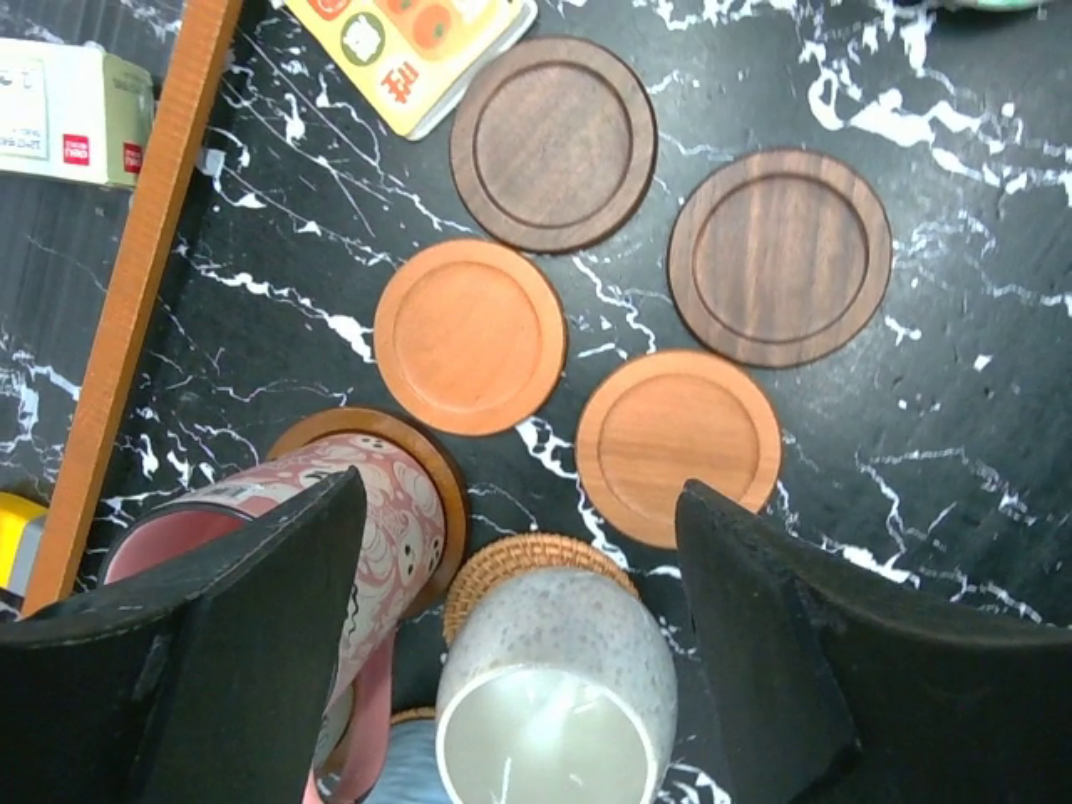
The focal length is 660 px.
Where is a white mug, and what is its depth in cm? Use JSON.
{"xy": [556, 707], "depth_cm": 23.3}
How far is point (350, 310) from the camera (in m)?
0.315
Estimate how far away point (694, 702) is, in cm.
31.5
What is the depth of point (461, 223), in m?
0.299
